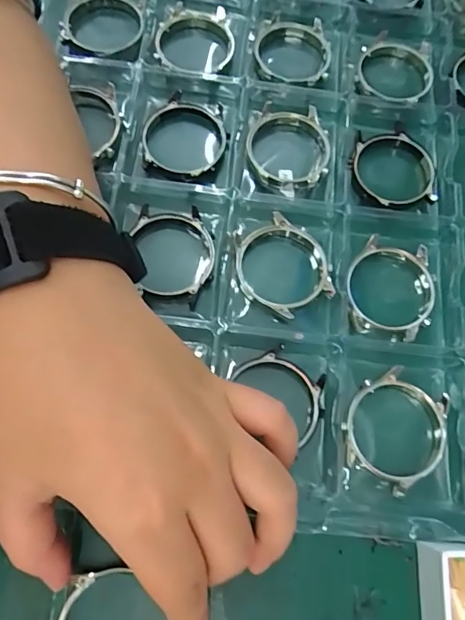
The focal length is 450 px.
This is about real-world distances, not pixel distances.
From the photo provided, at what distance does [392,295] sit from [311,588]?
0.473 ft

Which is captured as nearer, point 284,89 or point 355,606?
point 355,606

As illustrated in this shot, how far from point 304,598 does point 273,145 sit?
0.233 meters

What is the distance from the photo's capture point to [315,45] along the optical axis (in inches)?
11.36

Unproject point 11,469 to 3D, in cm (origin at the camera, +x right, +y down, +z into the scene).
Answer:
(-7.0, 5.1, 14.4)

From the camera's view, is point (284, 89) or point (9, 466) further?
point (284, 89)

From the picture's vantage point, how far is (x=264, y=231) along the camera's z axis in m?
0.235

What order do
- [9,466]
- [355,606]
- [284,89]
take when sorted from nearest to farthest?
1. [9,466]
2. [355,606]
3. [284,89]

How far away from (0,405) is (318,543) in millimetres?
143

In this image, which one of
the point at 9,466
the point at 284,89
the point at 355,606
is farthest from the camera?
the point at 284,89

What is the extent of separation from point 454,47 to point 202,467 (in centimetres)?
30.7

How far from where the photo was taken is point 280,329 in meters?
0.221

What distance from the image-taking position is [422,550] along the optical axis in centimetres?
19.6

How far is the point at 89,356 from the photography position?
0.142 metres

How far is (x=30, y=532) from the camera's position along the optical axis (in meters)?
0.158

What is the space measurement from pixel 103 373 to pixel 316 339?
0.373 ft

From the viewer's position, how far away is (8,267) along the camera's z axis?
0.479 ft

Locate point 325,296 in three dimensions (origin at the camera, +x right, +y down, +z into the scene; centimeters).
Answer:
(4.8, -0.6, 23.4)

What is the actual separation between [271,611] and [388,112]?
10.55 inches

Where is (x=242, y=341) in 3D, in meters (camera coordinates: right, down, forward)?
(0.005, 0.016, 0.222)

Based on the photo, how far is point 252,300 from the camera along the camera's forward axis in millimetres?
228

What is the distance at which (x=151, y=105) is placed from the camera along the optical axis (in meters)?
0.266
